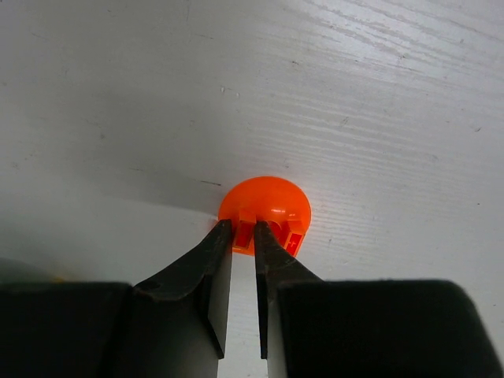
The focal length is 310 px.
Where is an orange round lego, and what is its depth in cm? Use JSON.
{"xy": [268, 198], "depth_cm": 15.1}
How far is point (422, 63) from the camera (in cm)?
12.7
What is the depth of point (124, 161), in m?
0.14
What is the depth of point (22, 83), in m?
0.12
